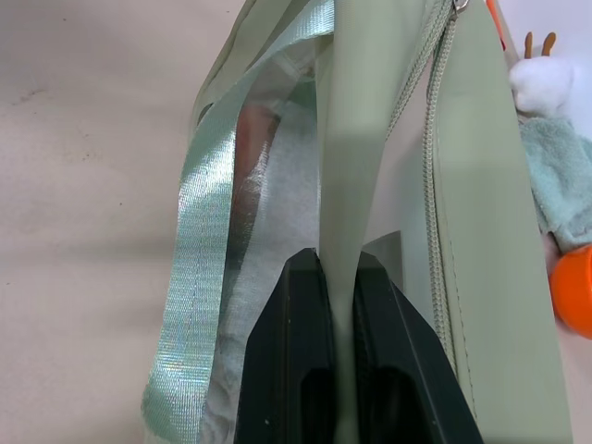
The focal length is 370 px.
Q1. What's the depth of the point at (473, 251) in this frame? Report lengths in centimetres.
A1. 10.2 centimetres

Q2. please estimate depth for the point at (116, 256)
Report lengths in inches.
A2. 7.5 inches

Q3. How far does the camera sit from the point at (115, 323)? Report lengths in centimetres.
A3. 18.1 centimetres

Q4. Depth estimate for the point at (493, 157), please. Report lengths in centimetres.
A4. 11.0 centimetres

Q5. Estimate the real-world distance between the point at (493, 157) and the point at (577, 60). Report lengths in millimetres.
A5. 480 millimetres

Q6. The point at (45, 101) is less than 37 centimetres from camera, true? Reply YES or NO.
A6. YES

